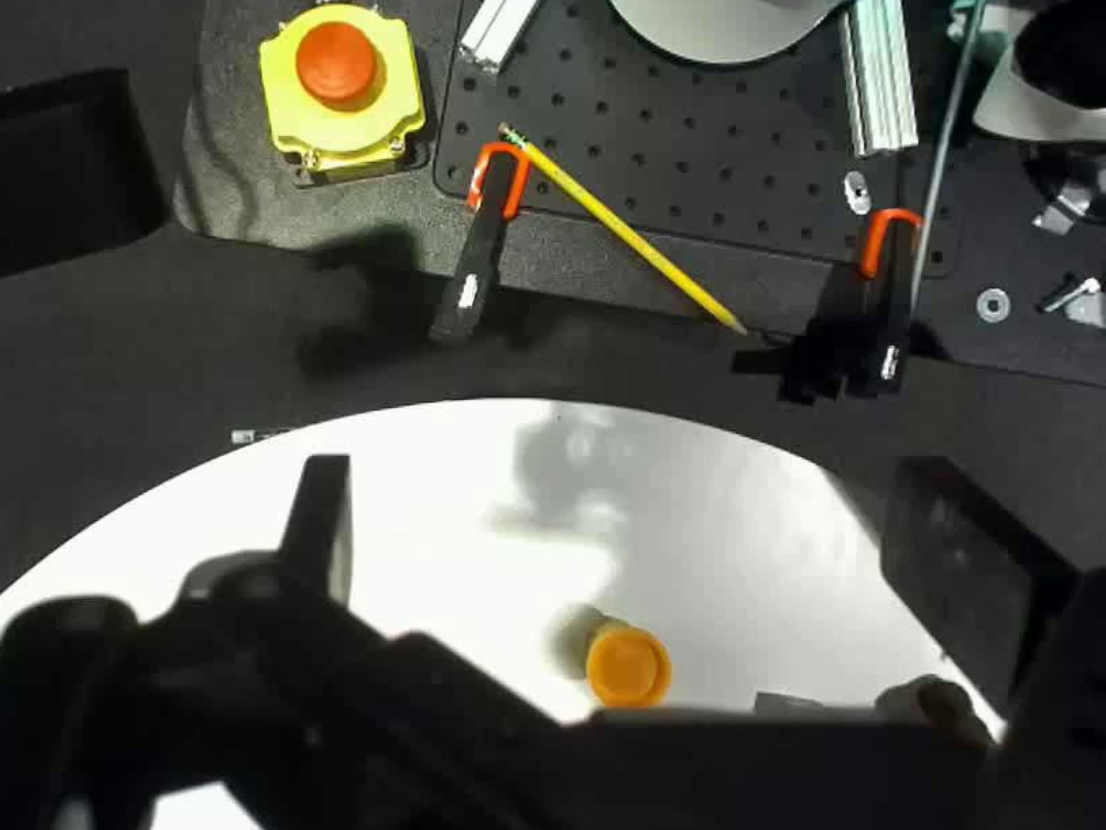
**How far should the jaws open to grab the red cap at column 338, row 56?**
4.1 cm

